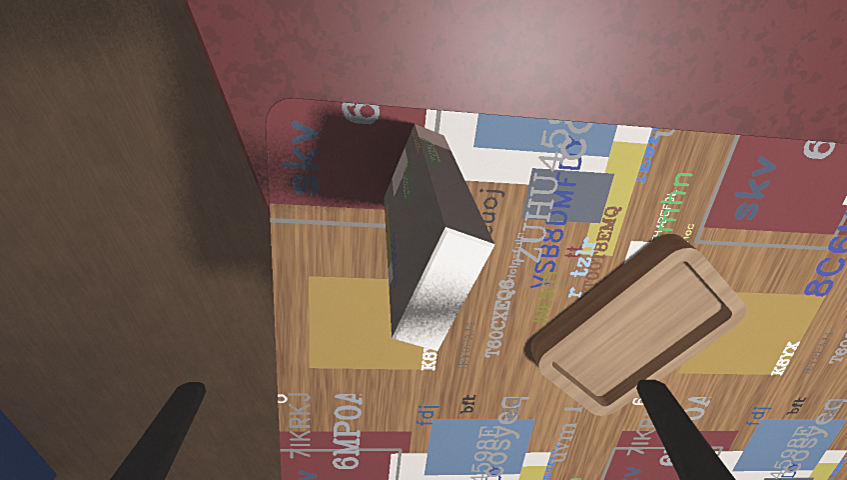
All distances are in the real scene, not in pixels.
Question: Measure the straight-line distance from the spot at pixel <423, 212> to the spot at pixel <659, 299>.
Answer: approximately 6.7 inches

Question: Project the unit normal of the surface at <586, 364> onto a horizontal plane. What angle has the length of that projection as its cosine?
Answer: approximately 90 deg

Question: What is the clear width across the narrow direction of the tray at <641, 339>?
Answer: approximately 2.0 inches

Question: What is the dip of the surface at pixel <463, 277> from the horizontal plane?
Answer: approximately 0 deg

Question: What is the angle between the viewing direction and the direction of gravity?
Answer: approximately 28 deg

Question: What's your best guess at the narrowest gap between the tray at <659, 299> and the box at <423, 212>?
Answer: approximately 4.1 inches

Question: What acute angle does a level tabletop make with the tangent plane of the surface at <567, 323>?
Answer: approximately 90 deg

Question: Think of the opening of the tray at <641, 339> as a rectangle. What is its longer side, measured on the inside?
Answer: approximately 3.4 inches

